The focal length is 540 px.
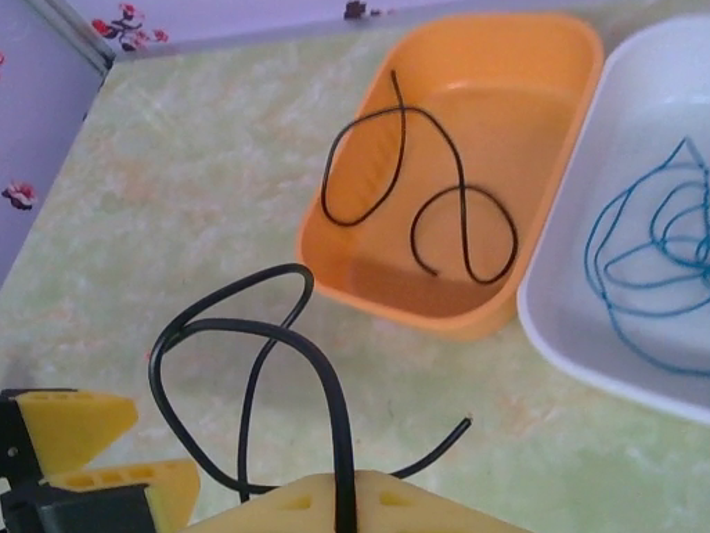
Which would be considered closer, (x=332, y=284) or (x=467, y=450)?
(x=467, y=450)

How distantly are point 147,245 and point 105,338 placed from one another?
3.99 inches

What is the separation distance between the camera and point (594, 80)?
350mm

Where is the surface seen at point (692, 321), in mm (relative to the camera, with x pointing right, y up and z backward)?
(204, -34, -330)

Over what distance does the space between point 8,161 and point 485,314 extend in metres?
0.66

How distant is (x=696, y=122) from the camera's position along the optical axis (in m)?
0.38

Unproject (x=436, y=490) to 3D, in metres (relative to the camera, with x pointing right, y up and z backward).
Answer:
(0.053, -0.145, -0.344)

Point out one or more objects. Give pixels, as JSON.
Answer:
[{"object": "orange tray", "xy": [415, 308]}]

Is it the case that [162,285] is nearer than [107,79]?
Yes

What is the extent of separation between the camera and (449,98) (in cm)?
47.0

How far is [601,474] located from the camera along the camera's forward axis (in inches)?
12.39

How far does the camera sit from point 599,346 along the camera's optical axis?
0.34 meters

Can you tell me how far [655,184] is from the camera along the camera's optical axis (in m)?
0.37

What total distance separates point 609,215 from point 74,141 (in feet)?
2.05

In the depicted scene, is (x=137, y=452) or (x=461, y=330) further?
(x=137, y=452)

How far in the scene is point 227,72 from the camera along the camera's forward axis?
24.26 inches

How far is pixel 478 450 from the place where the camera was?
1.131 ft

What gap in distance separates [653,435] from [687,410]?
0.07m
